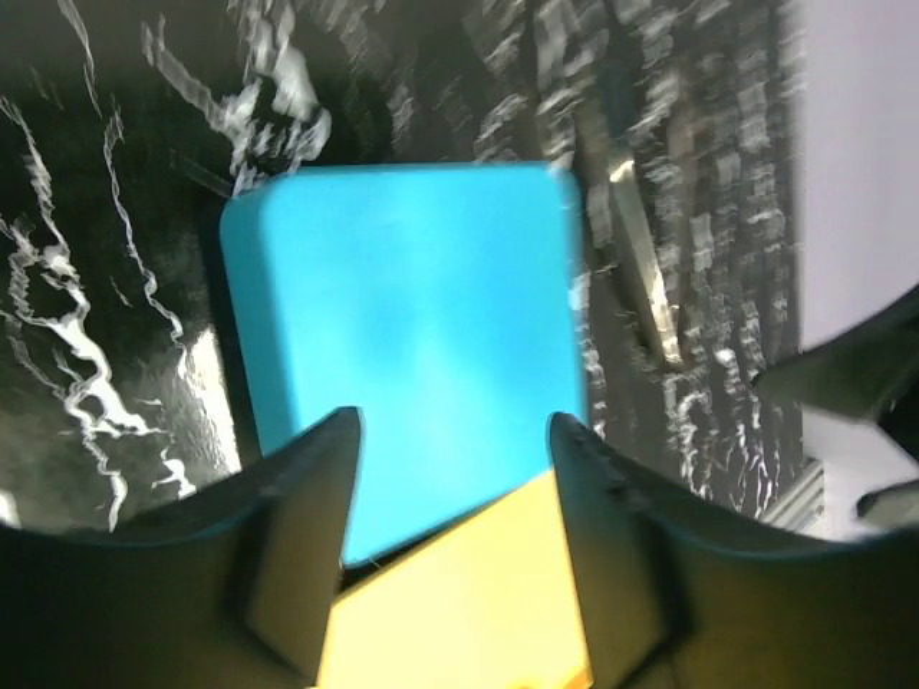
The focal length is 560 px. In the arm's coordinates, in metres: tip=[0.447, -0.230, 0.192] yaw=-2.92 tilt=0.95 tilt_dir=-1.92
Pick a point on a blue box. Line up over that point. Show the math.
Blue box: pixel (409, 330)
Going straight down, the gripper lands at: (293, 369)
Error right in the picture ≈ 0.057 m
Error up in the picture ≈ 0.015 m
Picture right, in the arm's axes = (cos(yaw), sin(yaw)) = (cos(-2.92), sin(-2.92)) = (-0.976, -0.220)
Picture up, in the arm's axes = (-sin(yaw), cos(yaw)) = (0.220, -0.976)
Move = error right × picture right + error up × picture up = 0.057 × (-0.976, -0.220) + 0.015 × (0.220, -0.976) = (-0.052, -0.027) m
New position = tip + move = (0.447, -0.230) + (-0.052, -0.027) = (0.395, -0.257) m
Length of the move = √((-0.052)² + (-0.027)²) = 0.059 m
Lined up already (within 0.02 m)? 0.059 ≥ 0.02, so no
